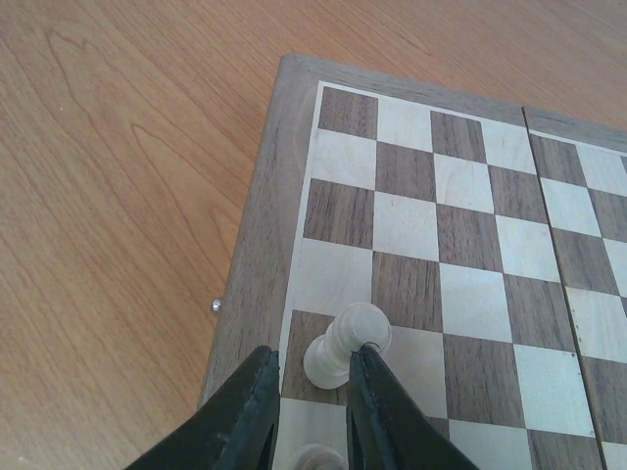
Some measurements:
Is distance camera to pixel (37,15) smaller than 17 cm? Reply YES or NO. NO
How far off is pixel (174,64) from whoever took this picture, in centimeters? around 22.5 cm
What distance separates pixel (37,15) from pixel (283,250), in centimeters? around 21.2 cm
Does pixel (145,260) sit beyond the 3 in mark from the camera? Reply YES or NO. YES
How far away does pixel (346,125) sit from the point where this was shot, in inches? around 7.6 in
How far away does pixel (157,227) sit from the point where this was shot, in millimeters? around 175 mm
